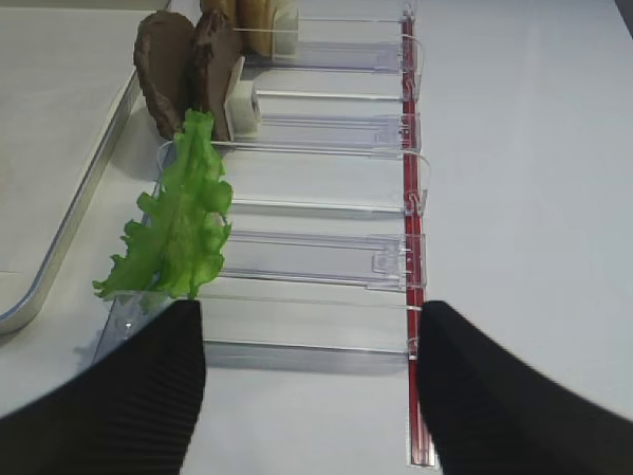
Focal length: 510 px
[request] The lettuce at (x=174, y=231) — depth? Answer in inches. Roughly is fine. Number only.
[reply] 10
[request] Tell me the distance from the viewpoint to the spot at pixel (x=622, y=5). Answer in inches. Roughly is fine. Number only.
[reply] 20
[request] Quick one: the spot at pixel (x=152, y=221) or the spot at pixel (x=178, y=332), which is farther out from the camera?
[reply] spot at pixel (x=152, y=221)
